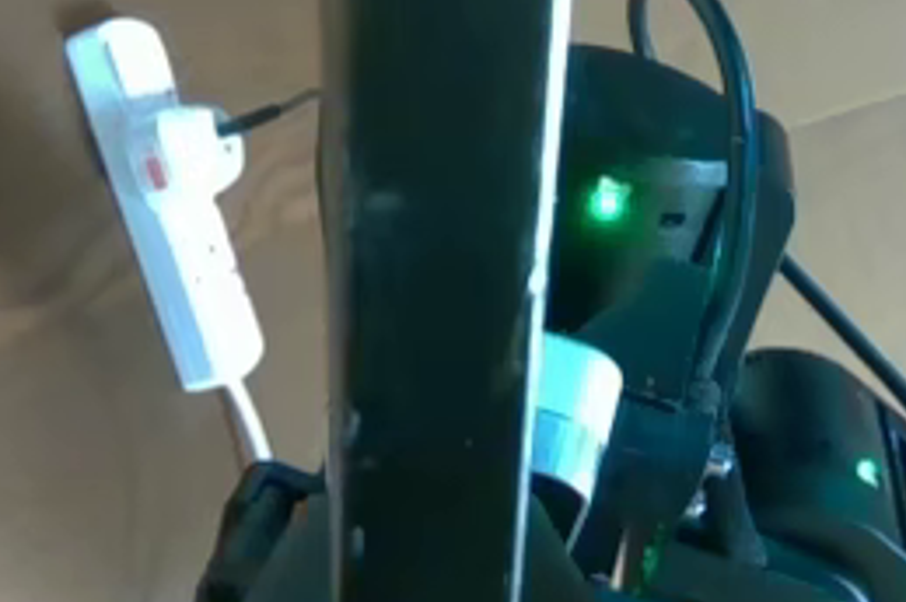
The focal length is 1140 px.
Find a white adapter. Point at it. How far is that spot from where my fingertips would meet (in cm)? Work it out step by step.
Where the fingertips would meet: at (416, 554), depth ≈ 9.5 cm
White adapter: at (166, 155), depth ≈ 58.5 cm
Ahead = object depth - fingertip depth = 58.5 - 9.5 = 49.0 cm
Right of the fingertips ≈ -13.4 cm
Down from the fingertips ≈ -3.2 cm
Distance = √(ahead² + right² + down²) = √(49.0² + (-13.4)² + (-3.2)²) = 50.9 cm
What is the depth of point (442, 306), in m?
0.058
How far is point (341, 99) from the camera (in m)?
0.054
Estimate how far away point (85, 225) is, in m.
0.581
